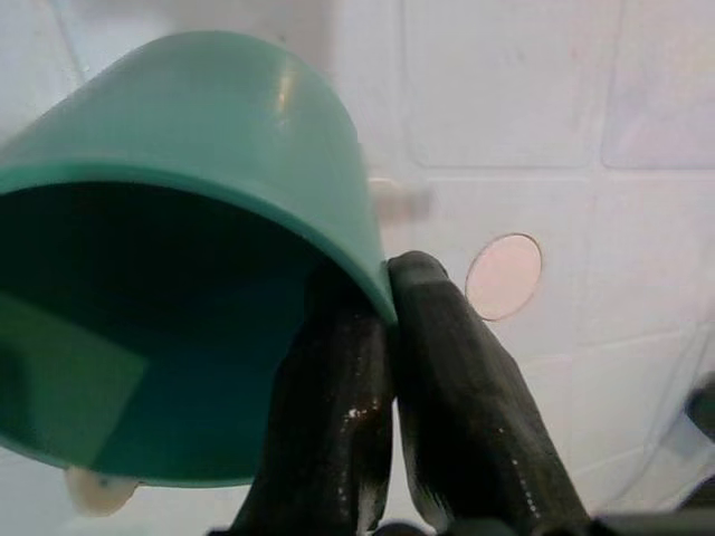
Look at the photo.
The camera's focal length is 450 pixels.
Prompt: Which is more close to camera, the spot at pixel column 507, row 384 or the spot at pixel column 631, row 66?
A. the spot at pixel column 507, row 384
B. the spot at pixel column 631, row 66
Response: A

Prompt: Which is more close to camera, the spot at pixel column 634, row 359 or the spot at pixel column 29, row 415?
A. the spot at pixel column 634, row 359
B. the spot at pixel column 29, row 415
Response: B

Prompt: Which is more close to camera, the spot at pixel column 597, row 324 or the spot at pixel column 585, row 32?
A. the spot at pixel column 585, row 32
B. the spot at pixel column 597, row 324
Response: A

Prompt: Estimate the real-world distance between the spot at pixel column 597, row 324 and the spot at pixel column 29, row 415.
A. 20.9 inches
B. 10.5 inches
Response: B

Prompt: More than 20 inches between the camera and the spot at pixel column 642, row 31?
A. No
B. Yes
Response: A

